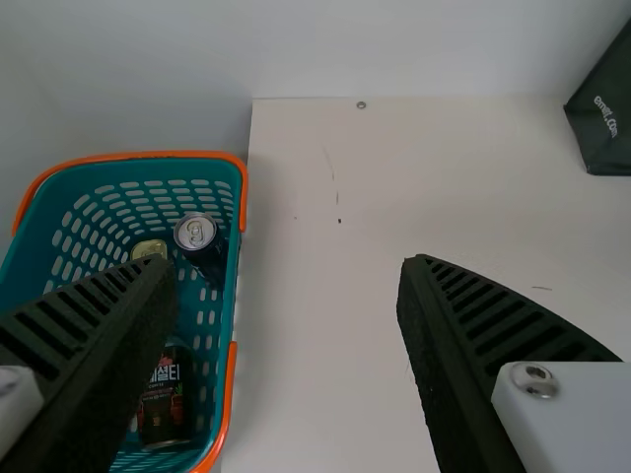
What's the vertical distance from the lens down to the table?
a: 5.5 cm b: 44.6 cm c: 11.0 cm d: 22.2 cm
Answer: b
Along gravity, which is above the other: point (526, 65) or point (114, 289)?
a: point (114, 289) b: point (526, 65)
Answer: a
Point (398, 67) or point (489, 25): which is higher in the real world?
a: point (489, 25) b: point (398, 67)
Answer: a
